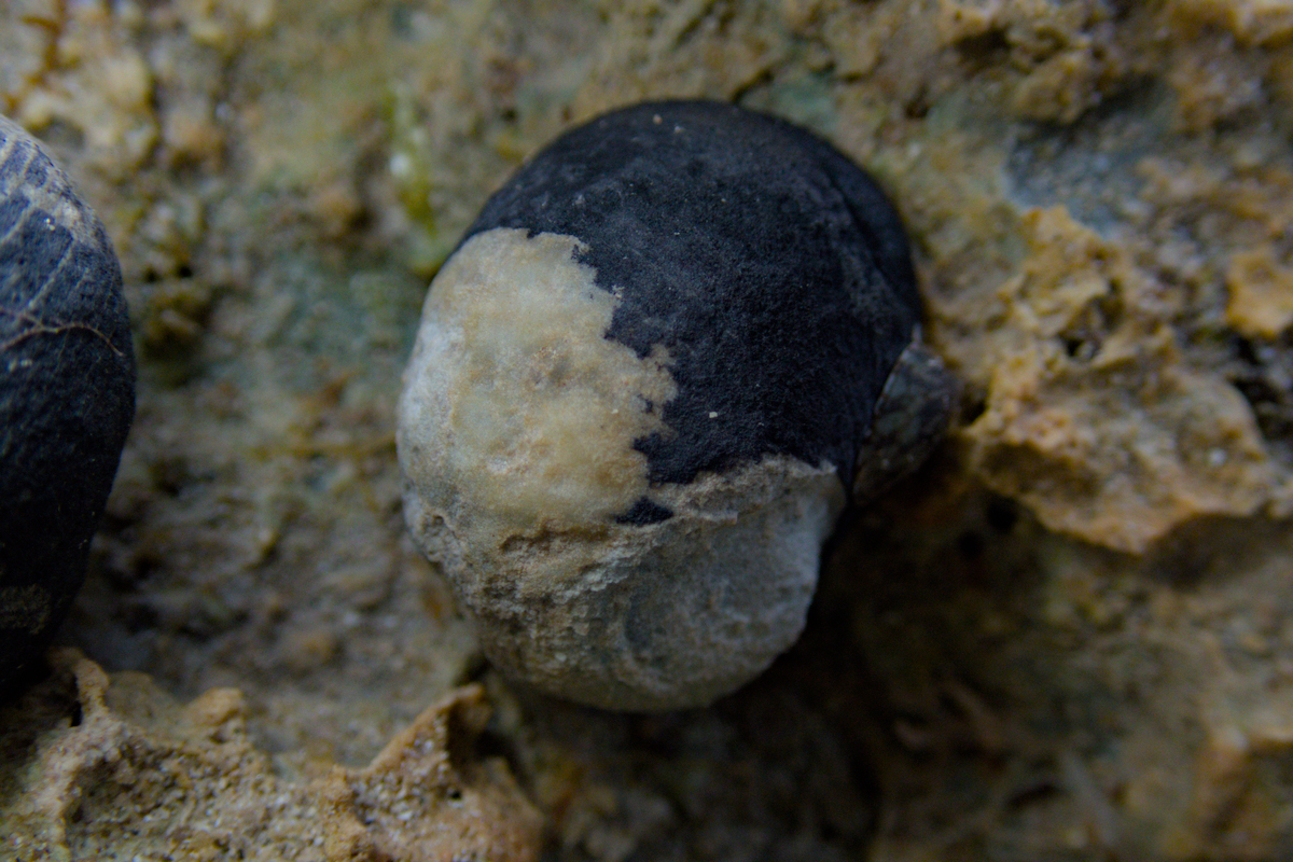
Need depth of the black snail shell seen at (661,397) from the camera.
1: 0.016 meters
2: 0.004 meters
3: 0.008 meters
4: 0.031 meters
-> 4
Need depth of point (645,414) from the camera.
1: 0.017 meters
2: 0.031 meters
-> 2
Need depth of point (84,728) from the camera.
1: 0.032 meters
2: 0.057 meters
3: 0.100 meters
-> 1
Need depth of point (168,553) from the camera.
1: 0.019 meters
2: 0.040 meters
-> 2
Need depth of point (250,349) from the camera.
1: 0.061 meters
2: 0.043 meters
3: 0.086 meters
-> 2
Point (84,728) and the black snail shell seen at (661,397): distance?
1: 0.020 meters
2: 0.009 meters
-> 1
